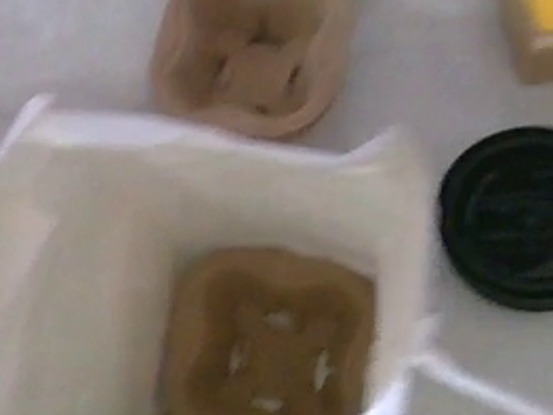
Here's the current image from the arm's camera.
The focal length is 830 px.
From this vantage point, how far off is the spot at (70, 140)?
23.9 cm
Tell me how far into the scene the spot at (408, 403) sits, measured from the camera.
45.0 cm
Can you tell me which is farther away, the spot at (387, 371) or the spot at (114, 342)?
the spot at (114, 342)
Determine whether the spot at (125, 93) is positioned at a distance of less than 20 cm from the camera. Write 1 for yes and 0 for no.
0
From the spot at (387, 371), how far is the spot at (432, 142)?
29.9 cm
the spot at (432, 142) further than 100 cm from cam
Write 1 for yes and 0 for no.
0
